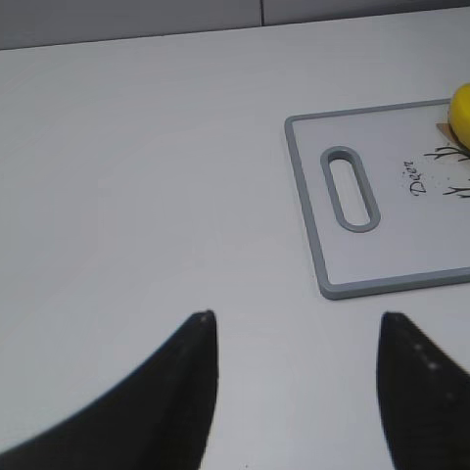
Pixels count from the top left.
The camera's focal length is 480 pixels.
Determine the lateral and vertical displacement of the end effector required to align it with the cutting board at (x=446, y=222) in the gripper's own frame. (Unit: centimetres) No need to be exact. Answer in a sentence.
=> In gripper coordinates, pointing the fingers straight at the cutting board at (x=446, y=222) calls for a shift of 13 cm to the right and 8 cm down.
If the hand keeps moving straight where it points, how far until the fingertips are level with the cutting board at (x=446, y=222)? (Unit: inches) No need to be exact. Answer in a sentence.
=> In the pointing direction, the distance still to close between the jaws and the cutting board at (x=446, y=222) is 12 in.
